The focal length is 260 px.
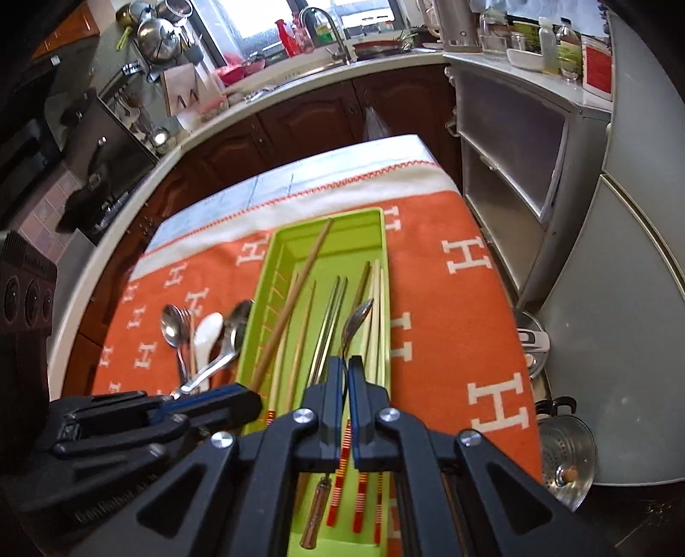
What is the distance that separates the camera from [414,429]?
0.073m

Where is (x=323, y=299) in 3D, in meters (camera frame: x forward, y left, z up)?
(0.260, 0.020, -0.004)

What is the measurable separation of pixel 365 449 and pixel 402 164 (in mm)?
371

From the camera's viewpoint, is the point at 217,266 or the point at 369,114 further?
the point at 369,114

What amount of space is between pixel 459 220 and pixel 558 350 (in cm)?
58.8

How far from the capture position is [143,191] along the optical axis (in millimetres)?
601

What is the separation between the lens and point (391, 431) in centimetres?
7.4

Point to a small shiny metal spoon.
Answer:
[358, 319]

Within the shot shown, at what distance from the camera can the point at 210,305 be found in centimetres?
31.1

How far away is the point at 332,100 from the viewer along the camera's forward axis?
0.750 metres

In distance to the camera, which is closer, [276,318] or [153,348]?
[276,318]

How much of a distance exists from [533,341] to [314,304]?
694 millimetres

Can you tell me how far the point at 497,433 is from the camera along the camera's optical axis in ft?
0.486

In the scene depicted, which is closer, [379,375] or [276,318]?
[379,375]

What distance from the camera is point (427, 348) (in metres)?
0.204

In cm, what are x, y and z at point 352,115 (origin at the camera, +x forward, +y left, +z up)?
(80.3, -3.5, 66.5)

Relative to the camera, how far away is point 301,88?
694 mm

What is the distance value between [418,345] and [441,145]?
1.015 metres
